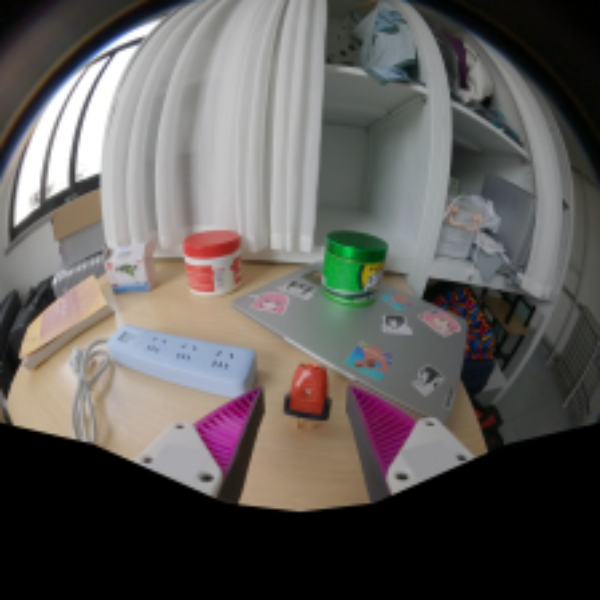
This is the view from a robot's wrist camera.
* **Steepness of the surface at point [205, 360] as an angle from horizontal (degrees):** 2°
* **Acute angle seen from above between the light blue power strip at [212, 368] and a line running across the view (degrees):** 5°
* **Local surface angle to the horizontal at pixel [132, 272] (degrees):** 83°
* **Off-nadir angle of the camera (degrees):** 58°
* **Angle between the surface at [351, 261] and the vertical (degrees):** 5°
